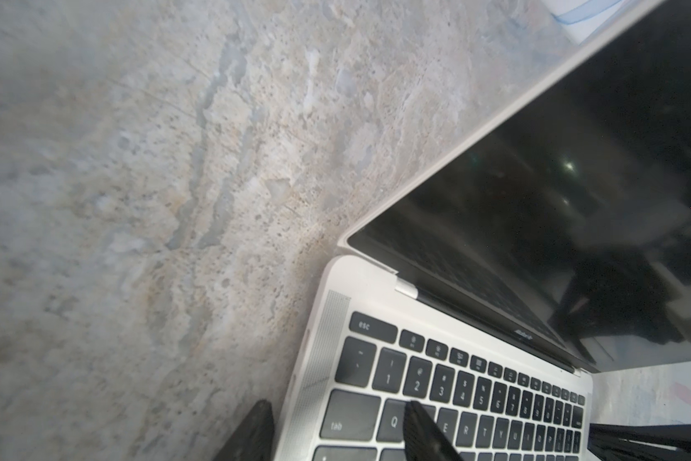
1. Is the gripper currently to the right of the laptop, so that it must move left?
no
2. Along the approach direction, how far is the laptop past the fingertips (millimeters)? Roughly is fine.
about 34 mm
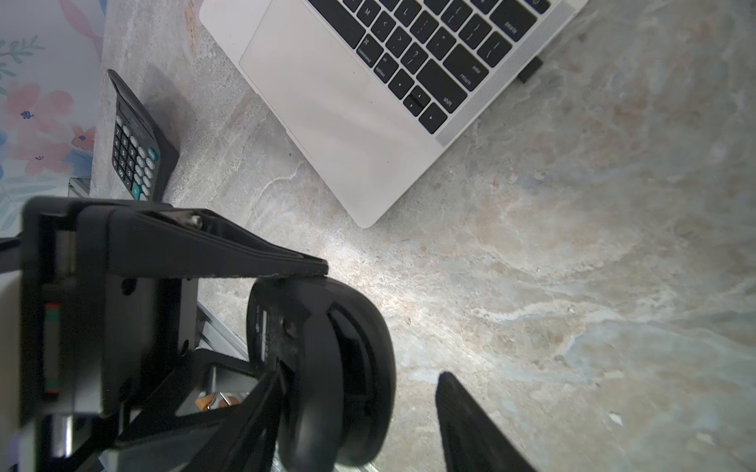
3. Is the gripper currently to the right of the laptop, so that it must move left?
no
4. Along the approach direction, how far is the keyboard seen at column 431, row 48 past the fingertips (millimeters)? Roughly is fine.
about 182 mm
